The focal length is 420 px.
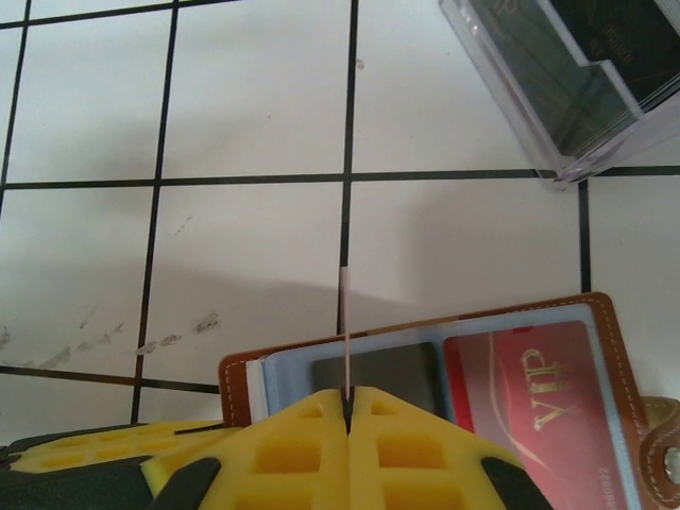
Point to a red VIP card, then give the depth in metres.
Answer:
(531,389), 0.159 metres

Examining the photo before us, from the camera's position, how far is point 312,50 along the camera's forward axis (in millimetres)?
207

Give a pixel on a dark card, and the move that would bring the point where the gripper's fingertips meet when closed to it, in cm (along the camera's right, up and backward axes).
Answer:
(375, 371), offset (1.2, -0.9, -7.0)

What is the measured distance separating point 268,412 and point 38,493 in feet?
0.202

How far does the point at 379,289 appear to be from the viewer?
0.607 feet

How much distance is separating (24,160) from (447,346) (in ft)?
0.819

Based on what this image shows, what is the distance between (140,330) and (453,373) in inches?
5.89

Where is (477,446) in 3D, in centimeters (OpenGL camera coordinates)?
(2.2, -2.9, -6.6)

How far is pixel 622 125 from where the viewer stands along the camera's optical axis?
0.454ft

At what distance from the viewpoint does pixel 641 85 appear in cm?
12.9

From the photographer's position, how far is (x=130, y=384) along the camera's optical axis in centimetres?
20.5

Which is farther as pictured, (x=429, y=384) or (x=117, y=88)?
(x=117, y=88)

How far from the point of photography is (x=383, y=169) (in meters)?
0.192

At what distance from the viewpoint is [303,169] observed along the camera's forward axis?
0.200 m

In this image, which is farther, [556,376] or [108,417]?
[108,417]

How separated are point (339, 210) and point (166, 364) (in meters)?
0.112

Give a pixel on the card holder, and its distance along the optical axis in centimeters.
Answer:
(237,385), 14.0 centimeters

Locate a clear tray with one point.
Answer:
[505, 95]

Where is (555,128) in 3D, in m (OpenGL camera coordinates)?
(0.085, 0.052, -0.165)

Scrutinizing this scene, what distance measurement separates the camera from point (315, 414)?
8.0 cm

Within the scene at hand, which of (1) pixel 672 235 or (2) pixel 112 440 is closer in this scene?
(2) pixel 112 440
